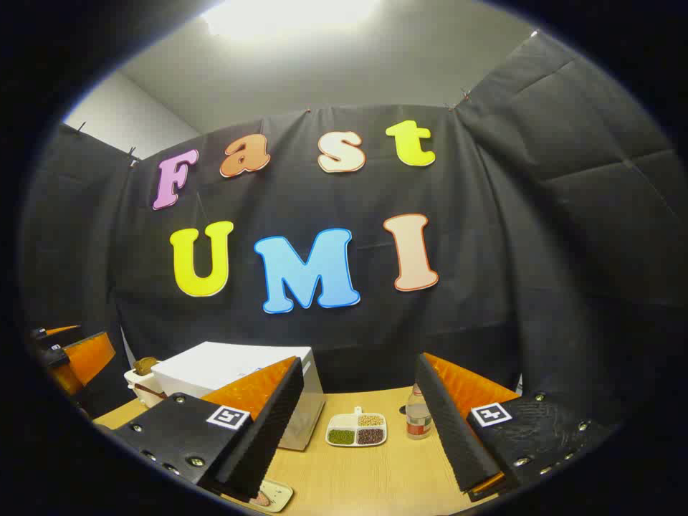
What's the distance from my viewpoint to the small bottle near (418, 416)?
The depth is 34.4 centimetres.

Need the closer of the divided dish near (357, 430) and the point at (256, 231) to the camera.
The divided dish near (357, 430) is the nearer one.

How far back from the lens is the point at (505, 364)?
That's 64.6 centimetres.

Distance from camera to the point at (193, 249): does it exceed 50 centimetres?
yes

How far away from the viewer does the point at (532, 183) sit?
The depth is 49.2 centimetres.

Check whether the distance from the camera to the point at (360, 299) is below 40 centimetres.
no

